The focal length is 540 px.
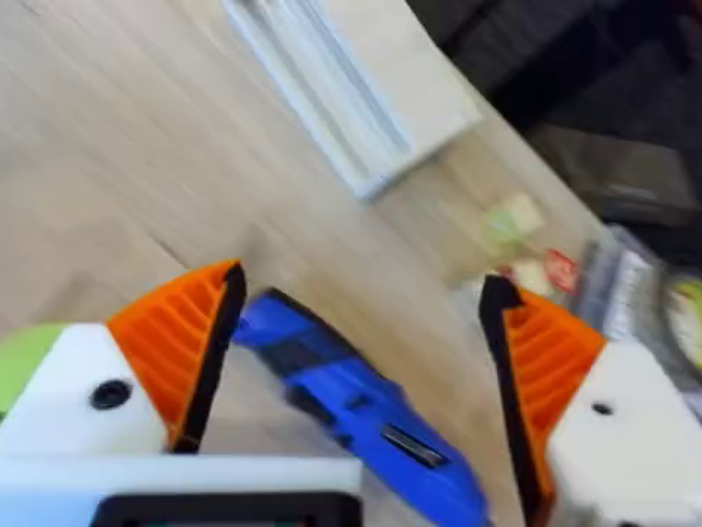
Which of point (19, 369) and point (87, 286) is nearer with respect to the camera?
point (19, 369)

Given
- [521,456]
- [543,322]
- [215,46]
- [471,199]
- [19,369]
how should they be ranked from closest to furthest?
[521,456]
[543,322]
[19,369]
[215,46]
[471,199]

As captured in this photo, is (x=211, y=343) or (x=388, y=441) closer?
(x=211, y=343)

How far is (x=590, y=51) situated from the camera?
49.81 inches

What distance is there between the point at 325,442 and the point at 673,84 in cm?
249.9

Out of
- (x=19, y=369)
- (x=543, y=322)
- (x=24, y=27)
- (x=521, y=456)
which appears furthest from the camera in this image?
(x=24, y=27)

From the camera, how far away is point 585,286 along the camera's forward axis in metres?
0.462

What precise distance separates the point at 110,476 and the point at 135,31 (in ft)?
1.114

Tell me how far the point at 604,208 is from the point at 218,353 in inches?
72.61

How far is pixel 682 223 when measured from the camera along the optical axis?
1.987m

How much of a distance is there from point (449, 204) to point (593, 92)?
5.929ft

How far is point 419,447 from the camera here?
13.03 inches

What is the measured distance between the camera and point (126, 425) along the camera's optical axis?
13.9cm

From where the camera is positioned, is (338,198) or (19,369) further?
(338,198)

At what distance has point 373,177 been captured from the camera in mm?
389

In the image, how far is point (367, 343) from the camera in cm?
38.5

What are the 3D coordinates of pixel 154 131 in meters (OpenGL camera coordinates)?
(-0.132, 0.089, -0.358)

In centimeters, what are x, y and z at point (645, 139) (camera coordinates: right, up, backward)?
(112.9, 47.5, -204.0)

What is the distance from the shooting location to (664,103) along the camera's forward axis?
2.164 metres

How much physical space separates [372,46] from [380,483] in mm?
310

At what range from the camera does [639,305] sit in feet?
1.474

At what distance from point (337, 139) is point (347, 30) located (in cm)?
7.8

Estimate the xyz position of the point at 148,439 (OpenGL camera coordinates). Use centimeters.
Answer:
(-5.1, -4.5, -13.6)
